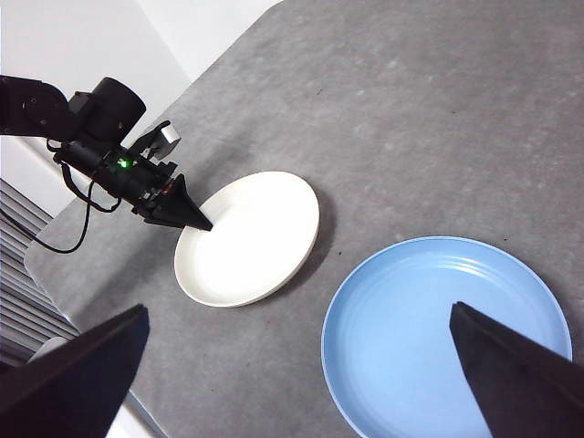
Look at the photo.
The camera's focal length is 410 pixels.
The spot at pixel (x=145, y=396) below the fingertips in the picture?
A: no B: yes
B

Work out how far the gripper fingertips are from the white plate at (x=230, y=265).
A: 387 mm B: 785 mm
A

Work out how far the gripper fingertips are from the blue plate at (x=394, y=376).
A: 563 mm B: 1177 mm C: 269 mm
C

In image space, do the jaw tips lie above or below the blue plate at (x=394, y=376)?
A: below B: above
B

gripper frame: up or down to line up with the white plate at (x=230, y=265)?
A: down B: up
A

